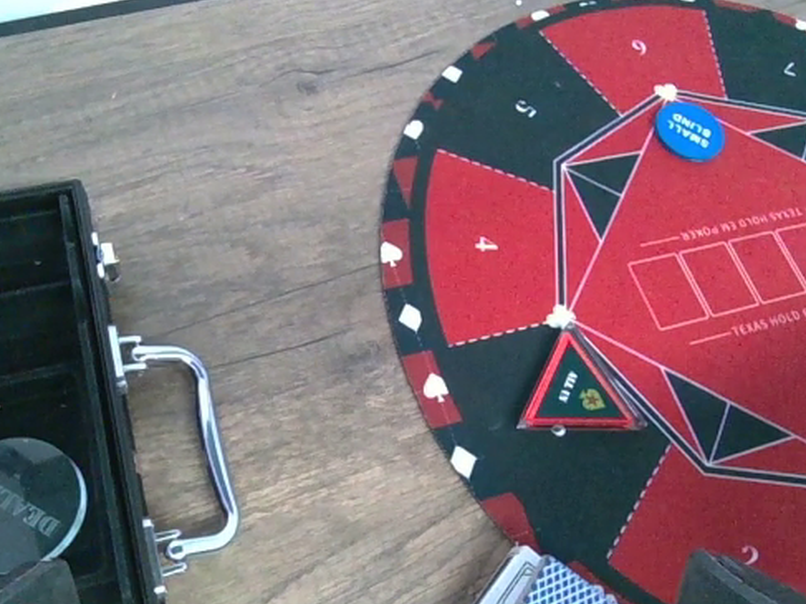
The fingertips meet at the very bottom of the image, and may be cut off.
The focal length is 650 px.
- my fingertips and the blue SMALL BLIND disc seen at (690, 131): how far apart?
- 448mm.
